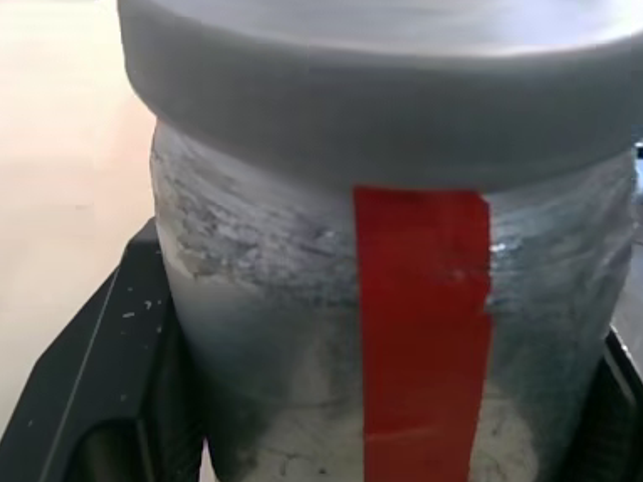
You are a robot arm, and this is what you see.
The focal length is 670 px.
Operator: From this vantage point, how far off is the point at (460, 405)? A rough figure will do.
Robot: 6 centimetres
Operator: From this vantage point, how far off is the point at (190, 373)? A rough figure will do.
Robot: 7 centimetres
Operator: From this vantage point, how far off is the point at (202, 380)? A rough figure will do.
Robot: 7 centimetres
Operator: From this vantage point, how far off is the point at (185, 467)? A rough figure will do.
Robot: 7 centimetres
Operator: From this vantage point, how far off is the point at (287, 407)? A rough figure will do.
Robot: 6 centimetres
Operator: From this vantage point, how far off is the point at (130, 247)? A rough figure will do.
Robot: 7 centimetres
